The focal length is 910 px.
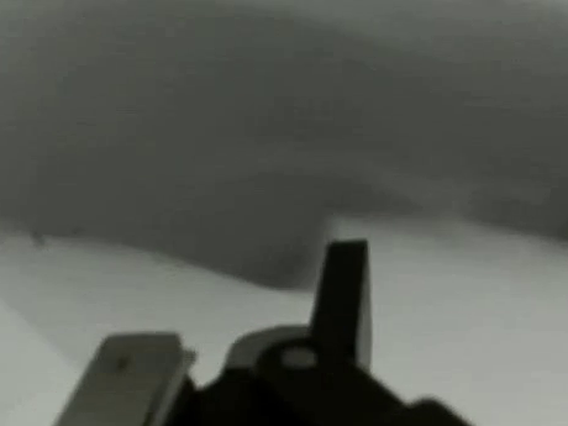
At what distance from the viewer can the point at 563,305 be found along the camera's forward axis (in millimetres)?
173

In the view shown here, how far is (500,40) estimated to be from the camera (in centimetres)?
14.3

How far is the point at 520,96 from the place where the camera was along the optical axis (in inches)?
5.84

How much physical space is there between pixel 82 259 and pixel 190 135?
0.123 feet

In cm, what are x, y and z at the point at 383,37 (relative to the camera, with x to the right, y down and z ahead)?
(1.6, -2.9, 14.6)

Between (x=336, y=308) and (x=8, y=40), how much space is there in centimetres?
7.1

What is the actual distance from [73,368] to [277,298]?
1.94 inches

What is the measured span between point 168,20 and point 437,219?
5.9 centimetres

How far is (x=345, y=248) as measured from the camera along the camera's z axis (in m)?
0.158

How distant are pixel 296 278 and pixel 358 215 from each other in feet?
0.065

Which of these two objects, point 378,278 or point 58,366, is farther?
point 58,366

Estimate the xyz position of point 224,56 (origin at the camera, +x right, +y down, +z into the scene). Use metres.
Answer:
(-0.009, -0.026, 0.152)

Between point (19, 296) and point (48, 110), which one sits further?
point (19, 296)

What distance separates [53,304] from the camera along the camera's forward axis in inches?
7.51

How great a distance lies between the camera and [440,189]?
0.161 metres

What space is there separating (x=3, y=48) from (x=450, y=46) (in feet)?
0.241

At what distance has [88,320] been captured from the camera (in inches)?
7.57

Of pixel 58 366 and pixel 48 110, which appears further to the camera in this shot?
pixel 58 366

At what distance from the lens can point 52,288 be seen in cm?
18.8

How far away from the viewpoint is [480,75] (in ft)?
0.483

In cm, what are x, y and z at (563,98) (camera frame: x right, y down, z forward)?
(4.7, -1.9, 14.7)
